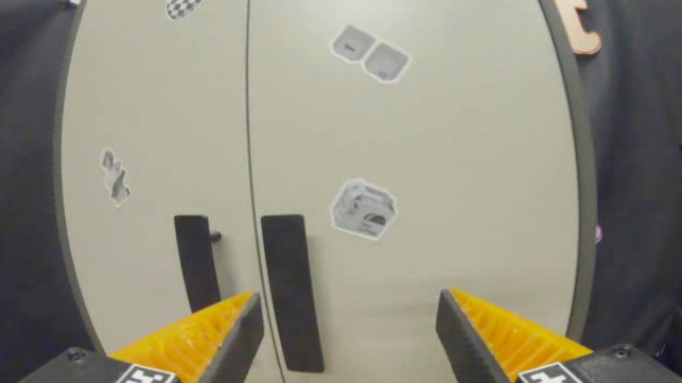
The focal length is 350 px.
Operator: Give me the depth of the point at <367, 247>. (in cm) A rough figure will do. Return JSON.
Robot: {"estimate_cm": 25}
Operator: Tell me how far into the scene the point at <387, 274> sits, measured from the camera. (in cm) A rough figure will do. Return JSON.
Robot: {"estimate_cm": 25}
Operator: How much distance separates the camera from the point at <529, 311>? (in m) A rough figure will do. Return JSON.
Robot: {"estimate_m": 0.23}
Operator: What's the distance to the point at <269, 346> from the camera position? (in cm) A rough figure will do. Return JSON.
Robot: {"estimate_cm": 27}
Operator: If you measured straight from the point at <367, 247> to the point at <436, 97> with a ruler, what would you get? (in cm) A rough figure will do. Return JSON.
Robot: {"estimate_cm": 13}
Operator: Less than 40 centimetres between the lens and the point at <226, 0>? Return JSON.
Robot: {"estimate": true}
